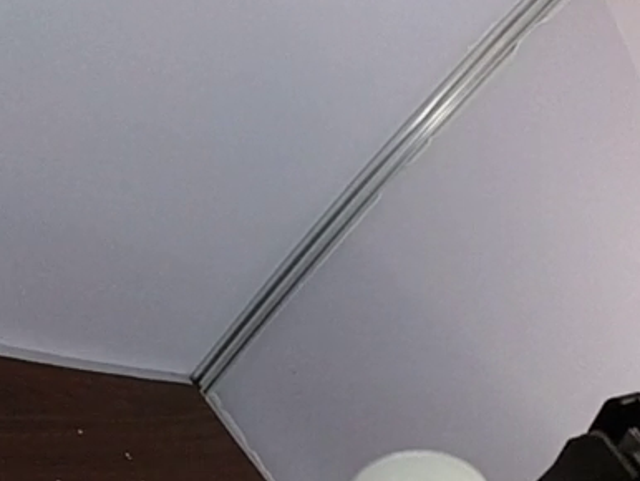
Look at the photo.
How much distance separates the camera from the spot at 506,231 (millimeters)? Roughly is fine.
It's 725 mm away.
What's the as-the-crow-flies distance from the spot at 327,83 to the spot at 509,4 (millimeters)? Roughly is fine.
It comes to 354 mm.
How much extra distance from the camera does the spot at 416,254 have compared with the spot at 327,83 (millimeters)? Roughly is fine.
My estimate is 103 mm.
Checking: how far is the spot at 416,254 from the spot at 506,231 (millimeters)? Roughly is fine.
~130 mm
If I'm looking through this camera, how far away is the spot at 367,40 (millimeters)? Roughly is fine.
Approximately 665 mm.
In terms of distance to the camera, which is greater: the spot at 509,4 or the spot at 619,146?
Farther: the spot at 509,4
Tell me how far it is between the spot at 295,165 and the spot at 367,40. Give it in millimeters. Roughly is fine.
That's roughly 185 mm.
What's the distance from my viewpoint to the spot at 295,165 (millimeters)? Roughly is fine.
The spot at 295,165 sits about 730 mm away.
